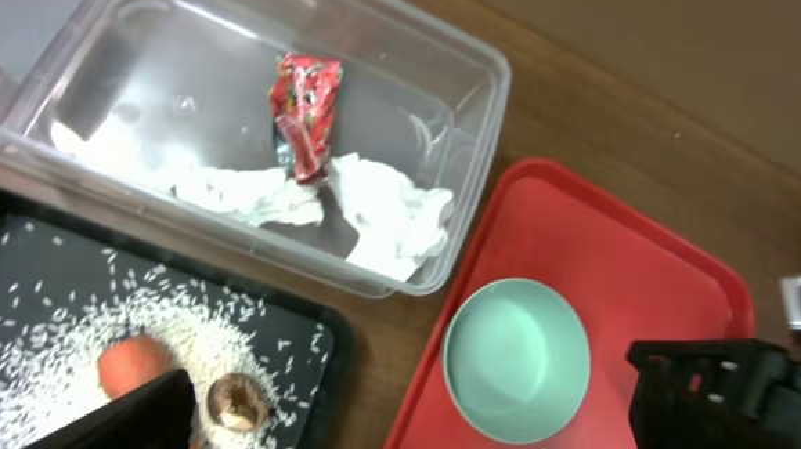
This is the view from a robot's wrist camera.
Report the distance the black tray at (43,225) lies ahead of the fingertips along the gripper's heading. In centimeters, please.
20.9

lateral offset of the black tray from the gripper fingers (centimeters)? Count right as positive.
-26.0

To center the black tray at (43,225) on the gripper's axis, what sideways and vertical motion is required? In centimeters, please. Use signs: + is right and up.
(-26.0, -5.8)

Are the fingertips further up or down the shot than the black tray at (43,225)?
down

